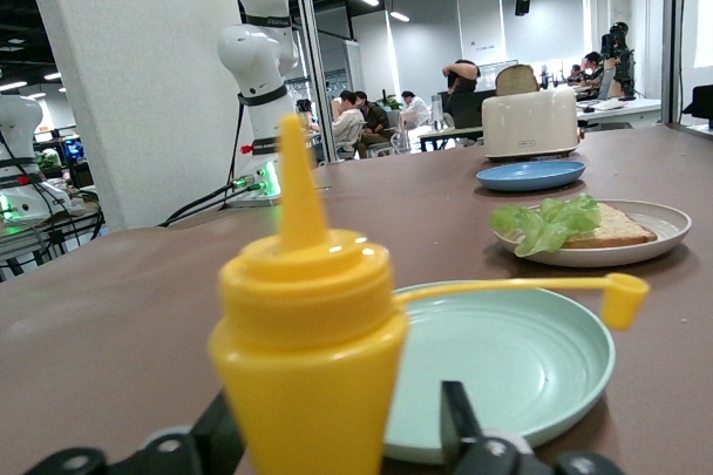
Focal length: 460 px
Query: fingertip offset to the yellow squeeze bottle seen at <306, 344> in gripper frame?
Result: The move is 0.4 cm left, 4.6 cm up and 6.9 cm back.
Query: Along the line the hand is pointing, how far ahead of the fingertips does the mint-green plate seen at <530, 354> lie?
Result: About 13.7 cm, forward only.
Query: For the TCP to reach the lettuce, what translation is needed in the TCP frame?
Result: 18.9 cm right, 3.3 cm up and 30.7 cm forward to get there.
Query: Test item: indicate whether the mint-green plate is located left or right of the gripper.
Result: Pretty sure it's right.
